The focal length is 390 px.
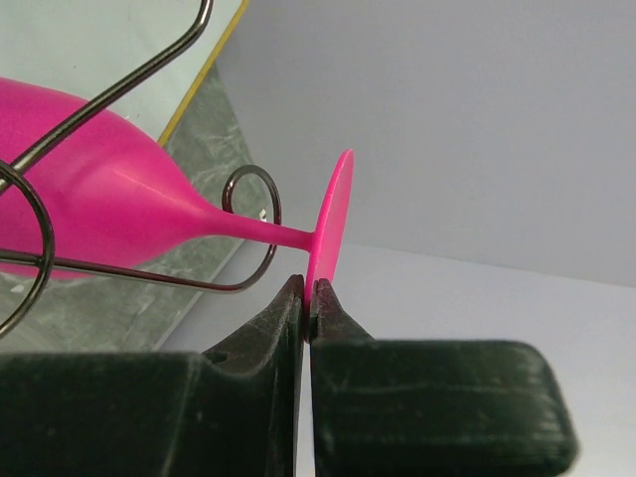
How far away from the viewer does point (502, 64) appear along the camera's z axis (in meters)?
0.417

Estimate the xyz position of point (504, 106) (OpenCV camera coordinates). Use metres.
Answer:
(0.205, -0.148, 0.444)

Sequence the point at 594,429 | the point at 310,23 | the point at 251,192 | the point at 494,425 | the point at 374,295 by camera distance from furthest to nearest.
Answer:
the point at 251,192
the point at 374,295
the point at 310,23
the point at 594,429
the point at 494,425

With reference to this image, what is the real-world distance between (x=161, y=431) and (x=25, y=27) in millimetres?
400

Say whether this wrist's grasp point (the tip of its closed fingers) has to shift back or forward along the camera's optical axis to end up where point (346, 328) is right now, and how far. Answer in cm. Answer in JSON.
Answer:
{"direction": "back", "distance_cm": 5.4}

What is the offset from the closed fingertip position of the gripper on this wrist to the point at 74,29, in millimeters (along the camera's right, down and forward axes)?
(-209, -191, 176)

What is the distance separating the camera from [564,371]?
1.499 feet

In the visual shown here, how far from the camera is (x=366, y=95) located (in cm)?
51.1

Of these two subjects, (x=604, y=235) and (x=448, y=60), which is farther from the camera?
(x=604, y=235)

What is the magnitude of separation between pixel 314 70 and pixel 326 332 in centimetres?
49.2

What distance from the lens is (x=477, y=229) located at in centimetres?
56.4

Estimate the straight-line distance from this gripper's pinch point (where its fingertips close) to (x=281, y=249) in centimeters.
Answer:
57.3

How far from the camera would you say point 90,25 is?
333 mm

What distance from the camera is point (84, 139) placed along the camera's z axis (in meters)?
0.142

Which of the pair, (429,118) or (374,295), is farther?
(374,295)

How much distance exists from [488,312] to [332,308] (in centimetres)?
48.5

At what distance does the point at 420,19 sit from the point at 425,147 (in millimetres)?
157

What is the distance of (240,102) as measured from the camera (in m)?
0.612

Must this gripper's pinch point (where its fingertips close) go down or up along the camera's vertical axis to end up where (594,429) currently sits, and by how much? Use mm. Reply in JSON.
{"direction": "down", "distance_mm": 188}

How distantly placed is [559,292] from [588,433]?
0.611 feet

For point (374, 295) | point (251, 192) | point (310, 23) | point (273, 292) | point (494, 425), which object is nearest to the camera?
point (494, 425)

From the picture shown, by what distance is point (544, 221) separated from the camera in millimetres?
511

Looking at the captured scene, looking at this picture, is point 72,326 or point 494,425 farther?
point 72,326

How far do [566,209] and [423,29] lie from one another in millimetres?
282

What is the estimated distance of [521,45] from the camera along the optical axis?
1.305 ft

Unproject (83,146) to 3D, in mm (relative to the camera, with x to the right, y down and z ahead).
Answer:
(-87, -32, 140)

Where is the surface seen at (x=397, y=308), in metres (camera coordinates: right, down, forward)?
(0.105, 0.107, 0.572)
